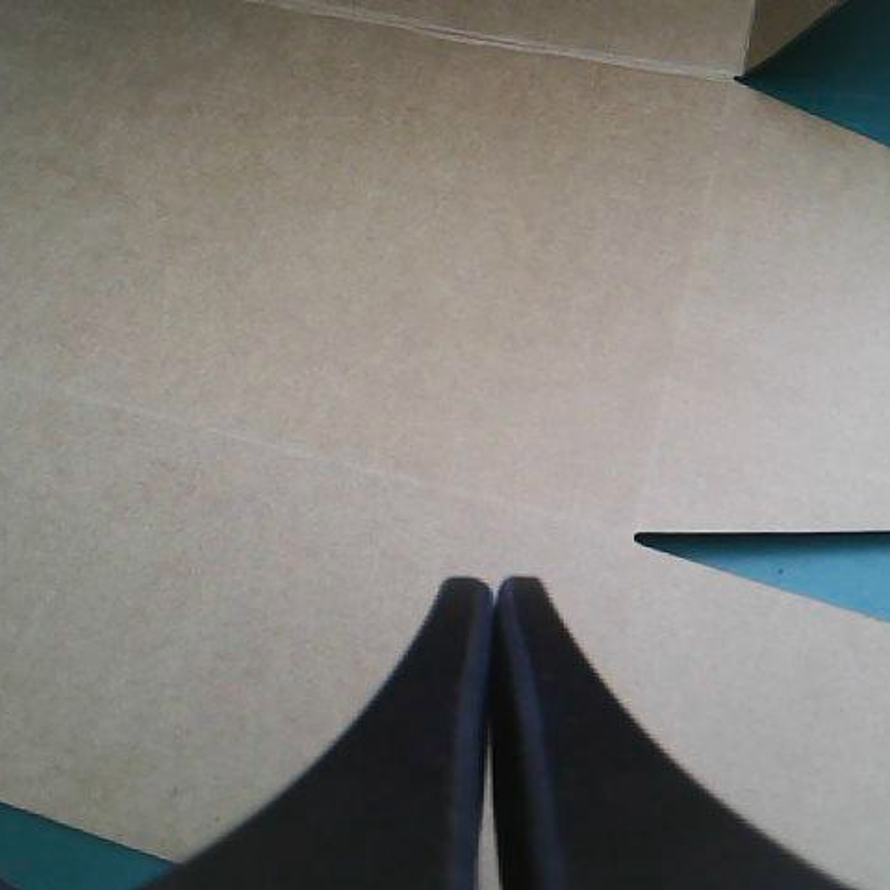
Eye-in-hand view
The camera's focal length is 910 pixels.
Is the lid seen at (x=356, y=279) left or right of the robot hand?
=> left
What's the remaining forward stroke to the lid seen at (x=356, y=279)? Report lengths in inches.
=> 7.2
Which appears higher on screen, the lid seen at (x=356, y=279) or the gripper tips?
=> the lid seen at (x=356, y=279)
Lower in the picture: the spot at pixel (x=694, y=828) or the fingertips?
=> the spot at pixel (x=694, y=828)
